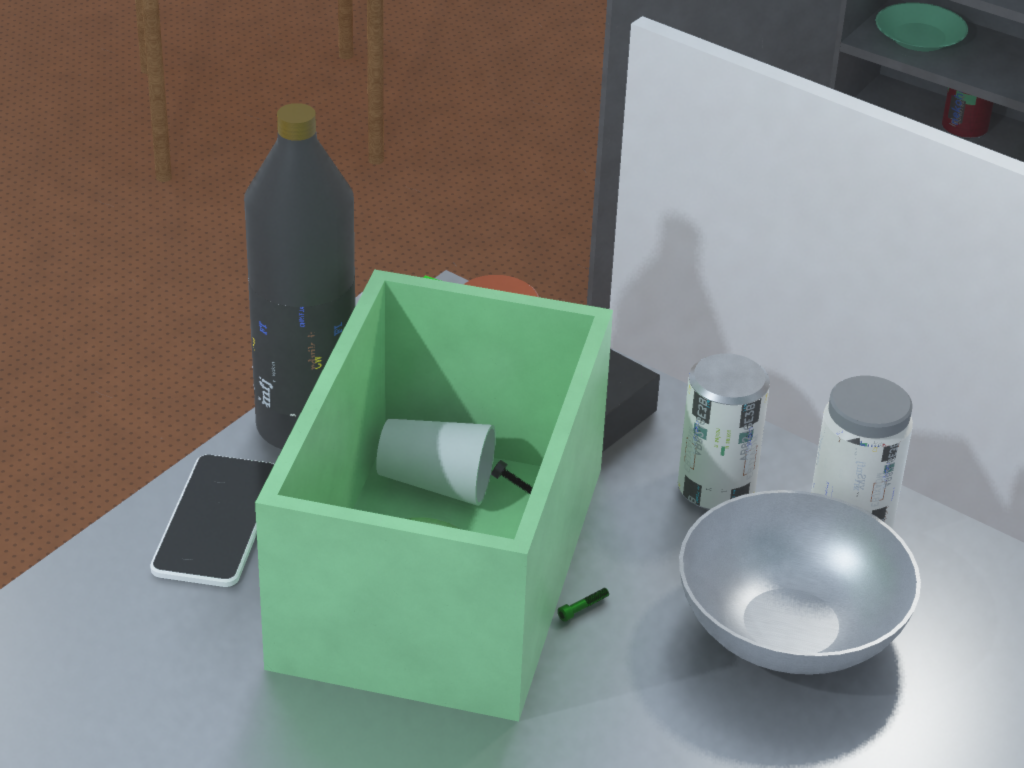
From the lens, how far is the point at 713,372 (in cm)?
176.9

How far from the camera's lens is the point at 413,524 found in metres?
1.541

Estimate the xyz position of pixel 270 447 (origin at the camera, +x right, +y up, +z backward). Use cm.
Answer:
(-20.7, -5.4, -186.5)

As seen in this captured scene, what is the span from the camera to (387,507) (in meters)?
1.805

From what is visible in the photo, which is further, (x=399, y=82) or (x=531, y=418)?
(x=399, y=82)

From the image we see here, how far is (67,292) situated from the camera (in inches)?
140.70

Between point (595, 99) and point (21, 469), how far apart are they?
1.421 metres

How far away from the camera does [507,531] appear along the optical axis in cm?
178.6

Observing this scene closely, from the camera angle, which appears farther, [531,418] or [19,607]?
[531,418]

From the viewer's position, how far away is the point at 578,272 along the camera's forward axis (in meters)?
3.667

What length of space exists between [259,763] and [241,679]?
8.6 cm

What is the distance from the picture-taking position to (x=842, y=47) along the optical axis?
11.209 feet

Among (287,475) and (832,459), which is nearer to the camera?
(287,475)

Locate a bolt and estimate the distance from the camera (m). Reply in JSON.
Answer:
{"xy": [510, 476], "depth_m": 1.812}

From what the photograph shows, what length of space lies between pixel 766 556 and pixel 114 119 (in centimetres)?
251.2

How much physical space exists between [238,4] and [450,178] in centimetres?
75.7

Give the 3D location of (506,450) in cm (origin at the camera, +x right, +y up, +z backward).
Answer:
(-0.5, -5.7, -185.1)

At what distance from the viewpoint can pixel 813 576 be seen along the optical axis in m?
1.749

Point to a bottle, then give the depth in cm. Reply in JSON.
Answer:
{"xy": [296, 269], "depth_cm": 174.2}
